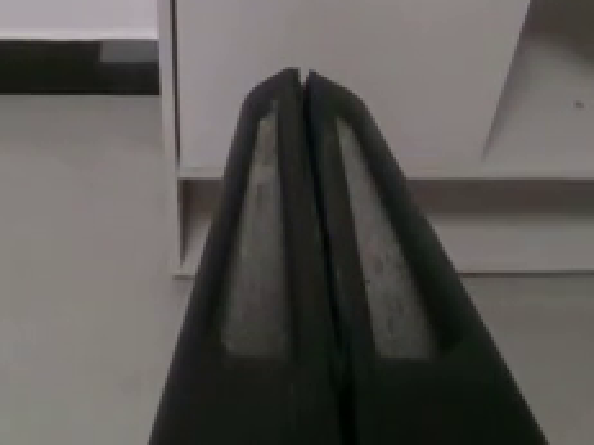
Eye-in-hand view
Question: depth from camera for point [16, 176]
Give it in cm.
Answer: 83

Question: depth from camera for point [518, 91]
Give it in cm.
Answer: 76

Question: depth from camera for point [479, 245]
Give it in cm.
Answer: 79

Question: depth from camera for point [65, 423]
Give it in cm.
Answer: 68

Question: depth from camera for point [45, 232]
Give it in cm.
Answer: 79

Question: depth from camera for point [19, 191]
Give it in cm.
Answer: 82

